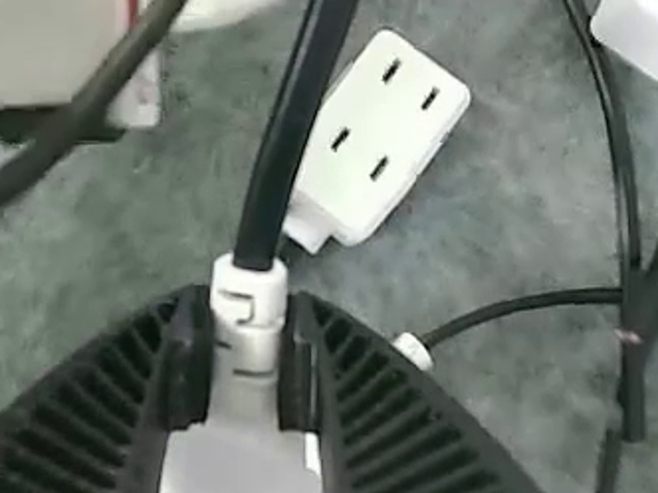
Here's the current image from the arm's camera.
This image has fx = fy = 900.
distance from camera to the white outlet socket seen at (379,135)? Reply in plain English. The camera is 0.219 metres from the white outlet socket seen at (379,135).
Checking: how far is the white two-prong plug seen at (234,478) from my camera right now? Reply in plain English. 0.134 metres from the camera.
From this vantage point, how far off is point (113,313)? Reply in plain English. 0.240 metres, roughly.
